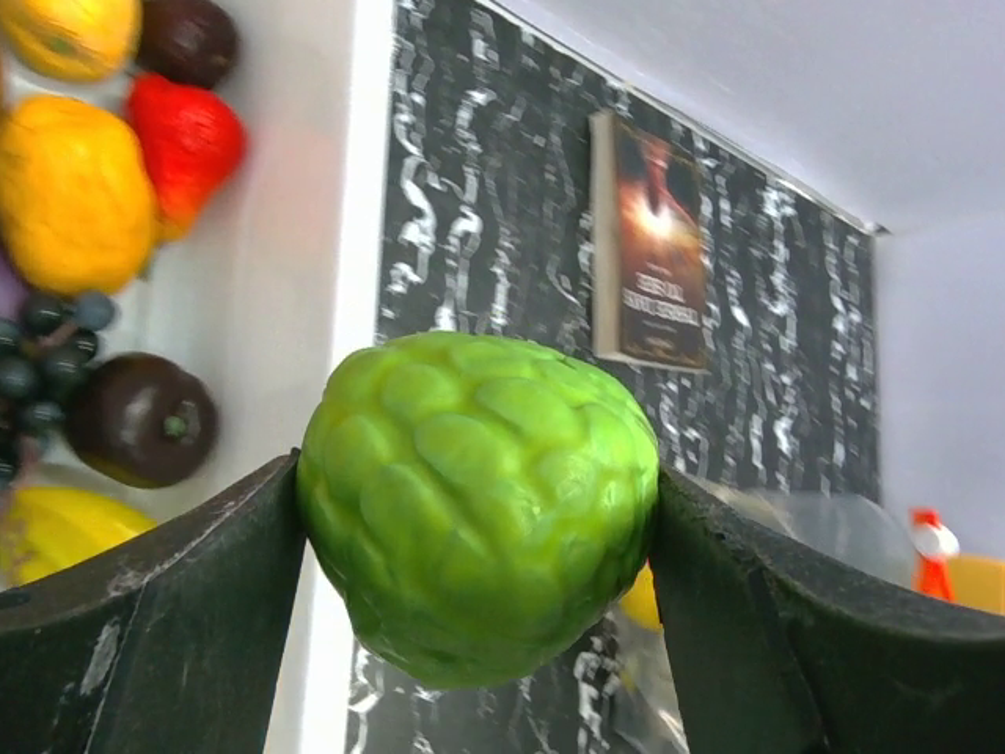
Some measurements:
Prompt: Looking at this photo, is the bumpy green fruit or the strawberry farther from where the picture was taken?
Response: the strawberry

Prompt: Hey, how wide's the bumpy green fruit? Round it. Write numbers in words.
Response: six centimetres

